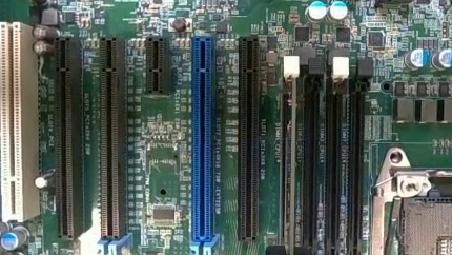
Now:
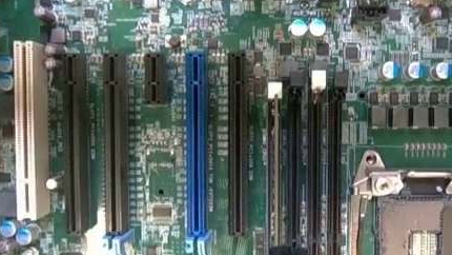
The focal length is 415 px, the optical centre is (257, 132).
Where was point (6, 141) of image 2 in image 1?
out of view
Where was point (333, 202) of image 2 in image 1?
[354, 205]
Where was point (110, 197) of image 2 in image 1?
[107, 197]
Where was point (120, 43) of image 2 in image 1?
[118, 27]
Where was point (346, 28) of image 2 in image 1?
[369, 12]
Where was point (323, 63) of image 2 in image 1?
[343, 50]
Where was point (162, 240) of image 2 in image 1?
[163, 245]
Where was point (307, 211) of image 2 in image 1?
[324, 214]
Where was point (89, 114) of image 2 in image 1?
[84, 105]
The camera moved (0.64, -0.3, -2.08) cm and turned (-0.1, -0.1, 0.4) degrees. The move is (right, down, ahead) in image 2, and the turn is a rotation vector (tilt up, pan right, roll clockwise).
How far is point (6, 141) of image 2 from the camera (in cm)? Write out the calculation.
In image 1: out of view, so can't triangulate
Depth by eye ≈ 21.1 cm
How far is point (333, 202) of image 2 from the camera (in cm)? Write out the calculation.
In image 1: (354, 205)
Lens distortion: small
With the camera's turn undone = (354, 205) rotated by (0.1, 0.1, -0.4) degrees = (355, 204)
Parallax in x = 355 - 333 = 22 px
Pixels from centre = 355 - 257 = 98 px
Depth = (focal length · move right - pixels from centre · move ahead) / parallax = (415 · 0.64 - 98 · (-2.08)) / 22 = (265.6 - (-203.84)) / 22 = 469.44 / 22 = 21.3 cm
